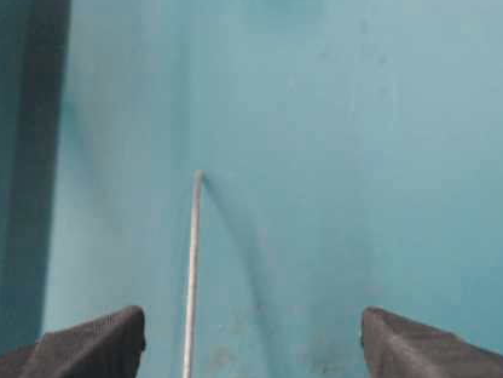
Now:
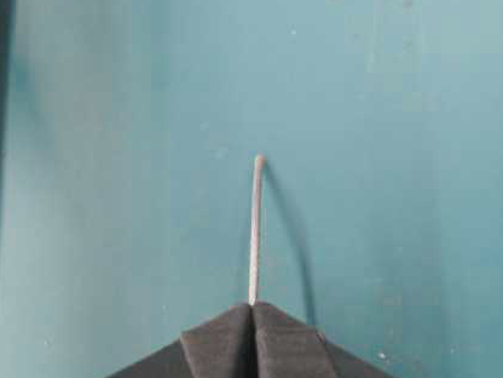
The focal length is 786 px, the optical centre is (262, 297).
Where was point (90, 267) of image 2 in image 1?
[125, 261]
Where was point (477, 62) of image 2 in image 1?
[440, 102]
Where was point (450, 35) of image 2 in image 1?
[419, 81]
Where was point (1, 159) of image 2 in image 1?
[54, 176]
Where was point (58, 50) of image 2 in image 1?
[101, 91]
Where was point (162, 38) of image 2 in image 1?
[186, 82]
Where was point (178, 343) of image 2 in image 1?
on the gripper
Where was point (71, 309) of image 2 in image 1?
[109, 295]
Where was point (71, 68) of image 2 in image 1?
[112, 105]
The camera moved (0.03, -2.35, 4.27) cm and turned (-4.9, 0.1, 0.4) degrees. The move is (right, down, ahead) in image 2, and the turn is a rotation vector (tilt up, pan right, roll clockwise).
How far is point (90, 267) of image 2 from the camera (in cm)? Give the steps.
In image 1: (125, 261)
Lens distortion: small
Without the rotation = (125, 261) rotated by (4.9, -0.1, -0.4) degrees = (122, 194)
Disparity in y = 194 - 267 = -73 px
Pixels from centre = 194 - 297 = -103 px
Depth = (focal length * move down - pixels from centre * move ahead) / disparity = (786 * (-2.35) - (-103) * 4.27) / (-73) = (-1847.1 - (-439.81)) / (-73) = -1407.29 / (-73) = 19.3 cm
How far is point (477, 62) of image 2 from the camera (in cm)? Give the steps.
In image 1: (440, 102)
Lens distortion: small
Without the rotation = (440, 102) rotated by (4.9, -0.1, -0.4) degrees = (441, 28)
Disparity in x = 441 - 477 = -36 px
Pixels from centre = 441 - 262 = 179 px
Depth = (focal length * move right - pixels from centre * move ahead) / disparity = (786 * 0.03 - 179 * 4.27) / (-36) = (23.58 - 764.33) / (-36) = -740.75 / (-36) = 20.6 cm
